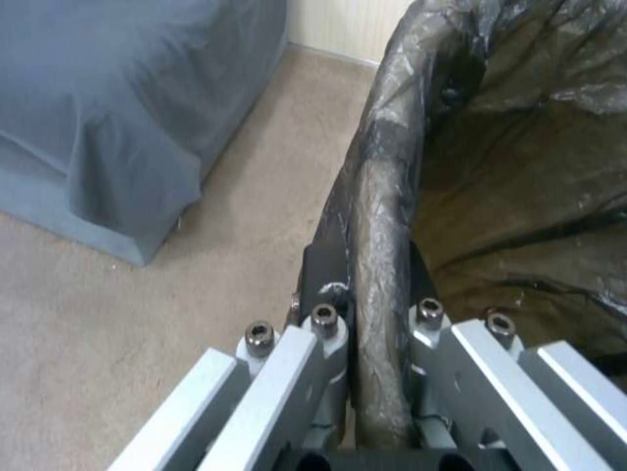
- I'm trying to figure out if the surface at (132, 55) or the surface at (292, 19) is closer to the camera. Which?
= surface at (132, 55)
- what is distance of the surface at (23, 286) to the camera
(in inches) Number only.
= 22.4
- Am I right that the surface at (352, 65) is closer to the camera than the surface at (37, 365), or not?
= no
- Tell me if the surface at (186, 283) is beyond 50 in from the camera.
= no
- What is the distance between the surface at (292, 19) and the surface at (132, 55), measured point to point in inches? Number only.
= 28.5
